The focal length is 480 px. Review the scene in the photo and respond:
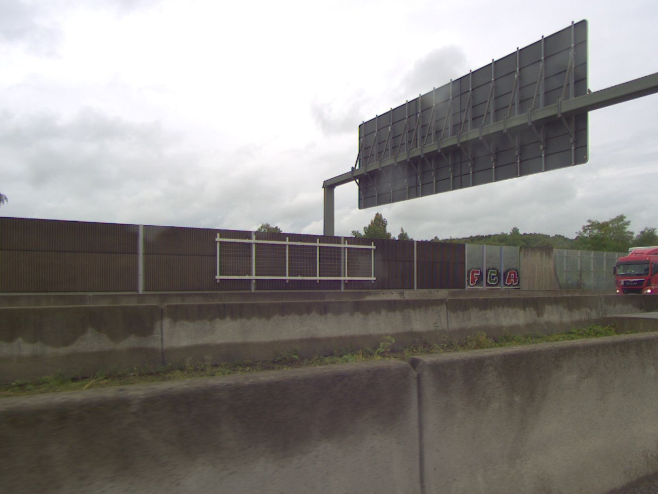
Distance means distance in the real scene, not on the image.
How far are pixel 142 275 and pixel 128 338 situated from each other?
58.3ft

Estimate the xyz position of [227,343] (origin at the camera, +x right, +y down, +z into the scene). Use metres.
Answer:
(-1.66, 1.52, 7.70)

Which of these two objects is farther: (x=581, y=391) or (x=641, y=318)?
(x=641, y=318)

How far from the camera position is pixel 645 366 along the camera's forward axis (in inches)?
156

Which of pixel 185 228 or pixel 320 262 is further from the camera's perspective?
pixel 320 262

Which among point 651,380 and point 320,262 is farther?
point 320,262

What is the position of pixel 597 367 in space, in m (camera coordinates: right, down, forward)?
(2.02, 0.88, 3.61)

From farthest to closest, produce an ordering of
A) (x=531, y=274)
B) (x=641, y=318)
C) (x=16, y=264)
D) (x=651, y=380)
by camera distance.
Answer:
(x=531, y=274), (x=16, y=264), (x=641, y=318), (x=651, y=380)

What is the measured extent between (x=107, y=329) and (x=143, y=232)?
1800 cm

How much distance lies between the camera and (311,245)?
28602 mm

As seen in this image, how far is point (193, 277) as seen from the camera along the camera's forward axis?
24.9m

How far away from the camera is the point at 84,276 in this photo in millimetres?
22104

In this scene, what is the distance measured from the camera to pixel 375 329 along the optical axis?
9326 millimetres

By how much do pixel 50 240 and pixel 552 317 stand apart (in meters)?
20.6

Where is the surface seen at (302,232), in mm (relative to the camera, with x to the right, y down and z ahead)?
(-1620, -830, 28441)

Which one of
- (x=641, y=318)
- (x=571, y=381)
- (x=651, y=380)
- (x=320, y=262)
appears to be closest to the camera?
(x=571, y=381)

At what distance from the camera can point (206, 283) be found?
25.2 metres

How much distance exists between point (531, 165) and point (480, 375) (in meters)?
18.0

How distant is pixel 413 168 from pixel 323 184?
25.8 feet

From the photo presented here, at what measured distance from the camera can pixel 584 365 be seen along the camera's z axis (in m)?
3.48

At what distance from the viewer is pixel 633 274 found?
116ft

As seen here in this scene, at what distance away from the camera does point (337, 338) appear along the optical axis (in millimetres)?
8814

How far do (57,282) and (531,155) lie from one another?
69.3 ft
